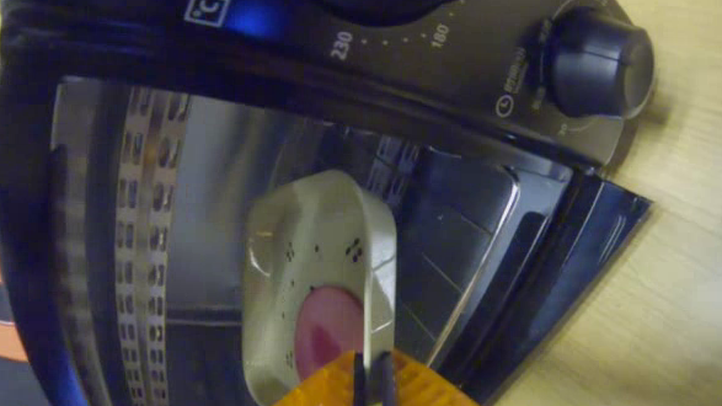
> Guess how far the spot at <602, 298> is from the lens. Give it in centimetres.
14.4 cm.
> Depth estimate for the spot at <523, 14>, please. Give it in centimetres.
7.4 cm.
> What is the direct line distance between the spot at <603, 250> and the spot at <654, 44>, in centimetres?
11.0 cm.
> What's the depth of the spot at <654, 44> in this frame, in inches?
5.0 in.
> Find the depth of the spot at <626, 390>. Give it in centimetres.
12.2 cm.
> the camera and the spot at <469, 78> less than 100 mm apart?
Yes.
